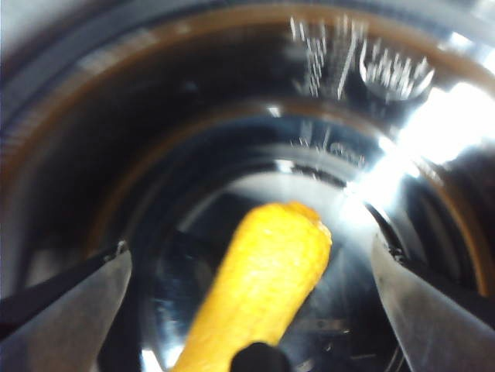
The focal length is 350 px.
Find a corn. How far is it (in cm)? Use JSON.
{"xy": [263, 279], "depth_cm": 13.9}
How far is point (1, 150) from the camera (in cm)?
12.0
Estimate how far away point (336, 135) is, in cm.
18.2
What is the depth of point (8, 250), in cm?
12.2
